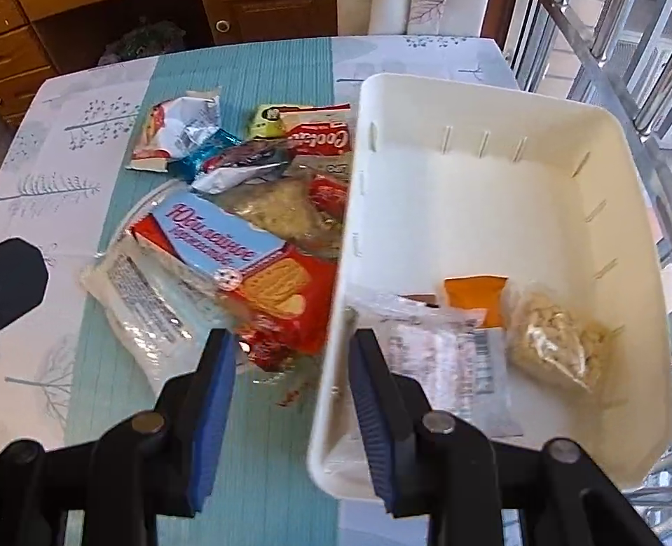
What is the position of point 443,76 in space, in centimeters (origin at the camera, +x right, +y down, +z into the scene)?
(13.1, -22.7, 45.5)

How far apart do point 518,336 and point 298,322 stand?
164 mm

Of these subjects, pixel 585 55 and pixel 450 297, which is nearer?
pixel 450 297

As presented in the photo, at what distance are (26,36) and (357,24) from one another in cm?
96.4

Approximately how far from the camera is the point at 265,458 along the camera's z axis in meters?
0.300

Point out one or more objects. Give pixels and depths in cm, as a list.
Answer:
- desk (24,364): 32.3 cm
- white bin (633,195): 29.4 cm

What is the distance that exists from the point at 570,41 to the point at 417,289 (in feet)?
1.264

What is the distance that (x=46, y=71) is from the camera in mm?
928

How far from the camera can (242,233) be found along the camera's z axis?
0.304m

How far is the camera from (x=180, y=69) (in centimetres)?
47.2

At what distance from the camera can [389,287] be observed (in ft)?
1.144

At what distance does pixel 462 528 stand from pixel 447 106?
14.12 inches

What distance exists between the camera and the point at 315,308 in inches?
10.94

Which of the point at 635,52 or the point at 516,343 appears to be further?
the point at 635,52

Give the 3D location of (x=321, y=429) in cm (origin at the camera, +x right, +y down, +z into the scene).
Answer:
(-0.7, 8.7, 22.6)

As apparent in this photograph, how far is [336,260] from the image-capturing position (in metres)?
0.334

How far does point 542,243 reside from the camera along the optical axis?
1.199ft

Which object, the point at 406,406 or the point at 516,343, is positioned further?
the point at 516,343
